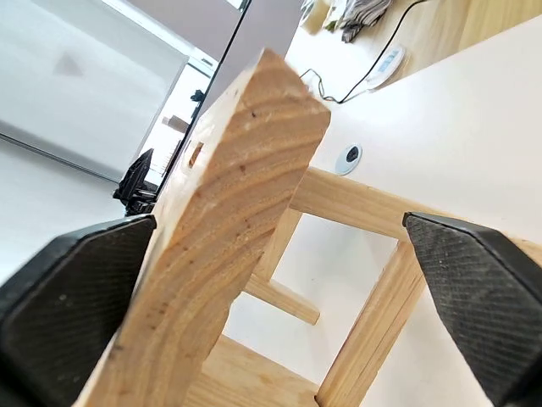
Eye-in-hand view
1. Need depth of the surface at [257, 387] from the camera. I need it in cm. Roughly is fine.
16 centimeters
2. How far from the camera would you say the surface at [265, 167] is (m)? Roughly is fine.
0.08 meters
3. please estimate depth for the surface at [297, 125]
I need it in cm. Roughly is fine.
8 centimeters
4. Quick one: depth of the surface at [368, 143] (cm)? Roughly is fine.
40 centimeters
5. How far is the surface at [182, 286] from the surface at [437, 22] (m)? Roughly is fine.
0.52 meters
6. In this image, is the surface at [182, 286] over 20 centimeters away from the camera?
no
